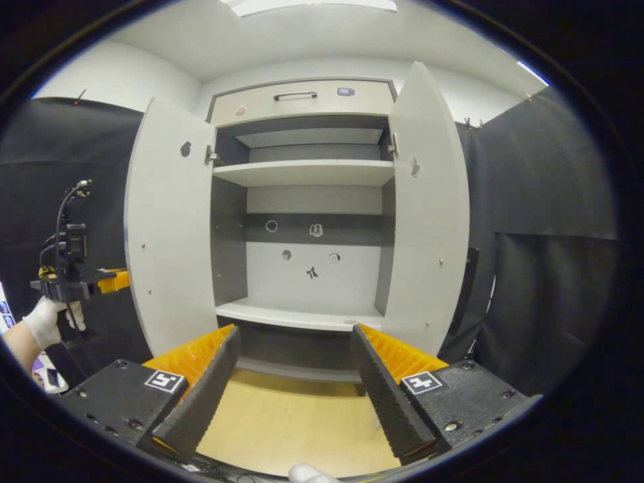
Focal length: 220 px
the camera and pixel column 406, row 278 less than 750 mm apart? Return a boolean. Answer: true
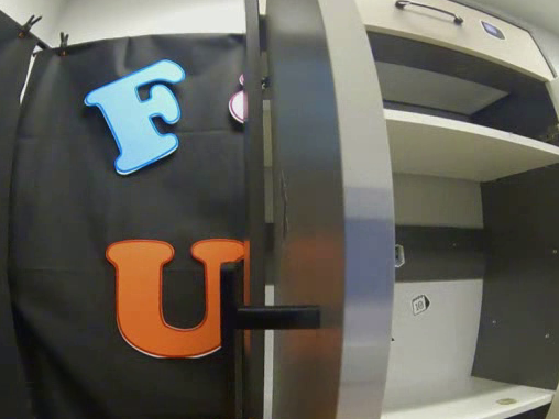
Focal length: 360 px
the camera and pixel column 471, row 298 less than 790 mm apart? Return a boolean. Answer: true
